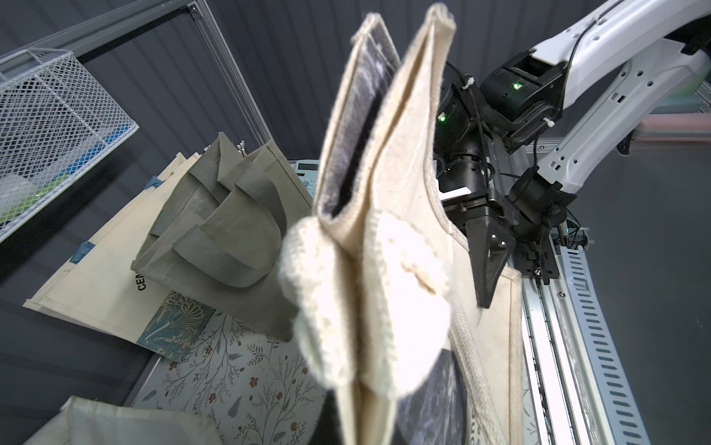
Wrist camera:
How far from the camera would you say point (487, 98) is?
Roughly 28.4 cm from the viewpoint.
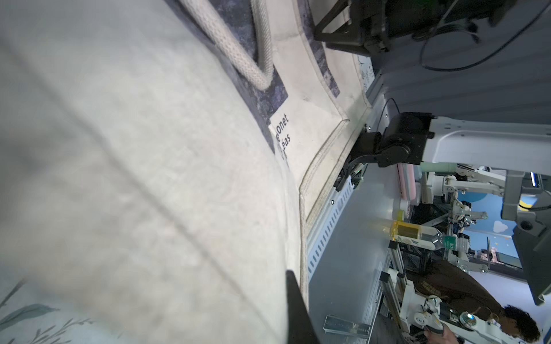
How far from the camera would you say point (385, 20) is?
Roughly 23.2 cm from the viewpoint.
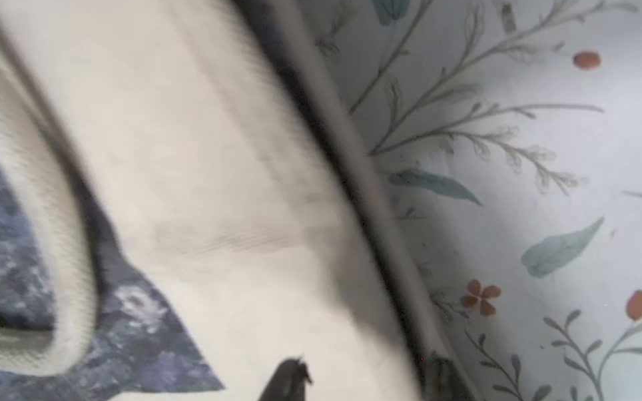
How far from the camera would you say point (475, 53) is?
Roughly 13.8 cm from the viewpoint.
